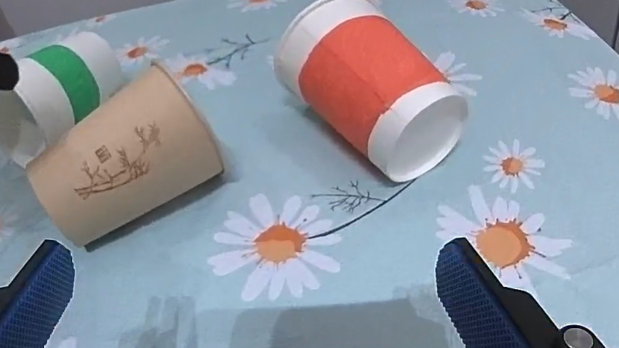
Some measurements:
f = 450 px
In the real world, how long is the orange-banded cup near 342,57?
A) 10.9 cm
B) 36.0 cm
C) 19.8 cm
A
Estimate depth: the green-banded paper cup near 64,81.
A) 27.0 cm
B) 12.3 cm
A
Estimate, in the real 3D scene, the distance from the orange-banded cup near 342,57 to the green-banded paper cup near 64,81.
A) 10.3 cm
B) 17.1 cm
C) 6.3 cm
B
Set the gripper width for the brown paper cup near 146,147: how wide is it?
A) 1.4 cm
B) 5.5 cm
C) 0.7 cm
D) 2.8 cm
B
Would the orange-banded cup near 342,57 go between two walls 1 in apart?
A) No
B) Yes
A
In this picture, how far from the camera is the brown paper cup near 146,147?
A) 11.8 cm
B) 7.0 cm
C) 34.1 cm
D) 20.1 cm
D
